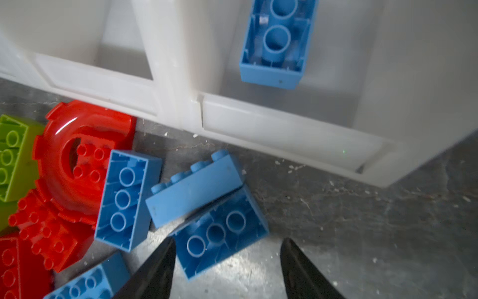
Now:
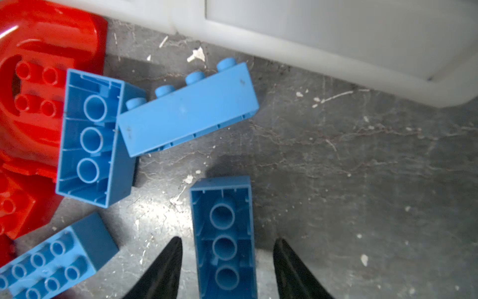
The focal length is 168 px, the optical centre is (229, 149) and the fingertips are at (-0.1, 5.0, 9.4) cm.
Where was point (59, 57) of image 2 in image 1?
[105, 140]
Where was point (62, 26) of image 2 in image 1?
[107, 117]
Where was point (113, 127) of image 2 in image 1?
[138, 189]
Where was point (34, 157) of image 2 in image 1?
[80, 208]
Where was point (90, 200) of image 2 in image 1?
[118, 245]
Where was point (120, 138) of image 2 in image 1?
[144, 204]
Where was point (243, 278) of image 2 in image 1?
out of view
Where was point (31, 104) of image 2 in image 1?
[84, 173]
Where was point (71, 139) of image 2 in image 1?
[108, 197]
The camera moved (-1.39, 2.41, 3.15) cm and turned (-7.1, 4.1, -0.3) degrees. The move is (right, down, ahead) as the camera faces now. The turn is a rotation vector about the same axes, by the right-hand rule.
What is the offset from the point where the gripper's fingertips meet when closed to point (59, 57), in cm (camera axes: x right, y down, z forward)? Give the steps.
In image 1: (105, 140)
Lens distortion: small, but non-square pixels can throw off triangulation
Depth by eye ≈ 9.2 cm
Right of the camera ≈ -9.2 cm
Down from the camera ≈ -4.7 cm
From the fingertips = (right, down, depth) − fingertips = (-9.2, -4.7, 9.2) − (-0.1, 5.0, 9.4) = (-9.1, -9.7, -0.2) cm
Would closing now pinch that exact spot? no
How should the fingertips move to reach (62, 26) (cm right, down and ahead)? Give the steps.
In image 1: (107, 117)
Lens distortion: small
With the camera's turn undone = (107, 117) rotated by (7.1, -4.1, 0.3) degrees = (83, 91)
Shift in y = 91 − 26 = 65 px
Pixels from centre = 91 − 149 = -58 px
Depth = (focal length × move down − pixels from centre × move ahead) / shift = (168 × 2.41 − (-58) × 3.15) / 65 = (404.88 − (-182.7)) / 65 = 587.58 / 65 = 9.0 cm
Right of the camera ≈ -9.0 cm
Down from the camera ≈ -6.2 cm
From the fingertips = (right, down, depth) − fingertips = (-9.0, -6.2, 9.0) − (-0.1, 5.0, 9.4) = (-8.9, -11.2, -0.4) cm
Would closing now pinch that exact spot? no
